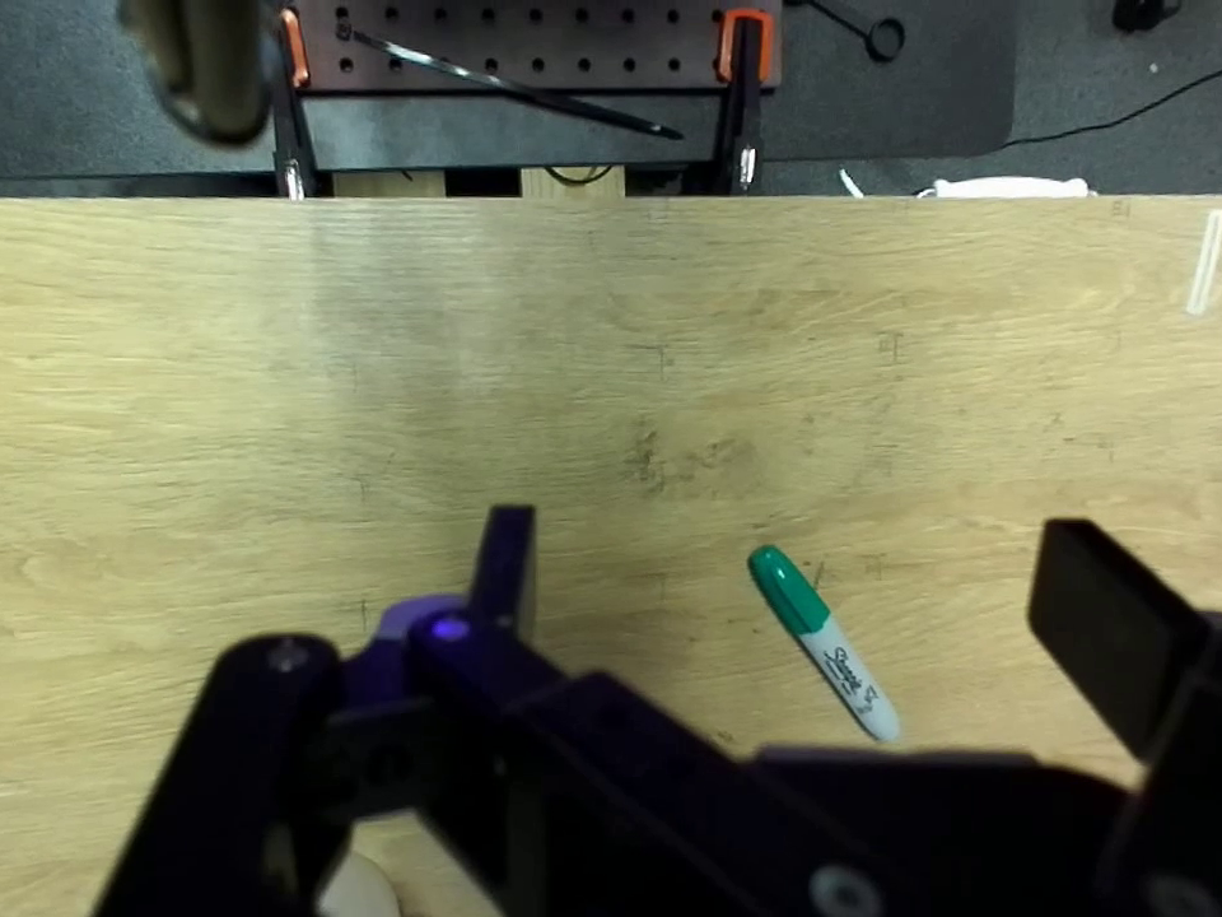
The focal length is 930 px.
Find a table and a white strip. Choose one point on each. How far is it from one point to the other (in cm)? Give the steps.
Table: at (150, 381), depth ~ 43.3 cm
White strip: at (1207, 261), depth ~ 51.8 cm
Difference across the image ~ 55.0 cm
Depth difference = 51.8 - 43.3 = 8.5 cm
Distance = sqrt(difference across the image**2 + depth difference**2) = sqrt(55.0**2 + 8.5**2) = 55.7 cm
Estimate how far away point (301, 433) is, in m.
0.449
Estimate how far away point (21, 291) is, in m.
0.417
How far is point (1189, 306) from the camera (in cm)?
52.1
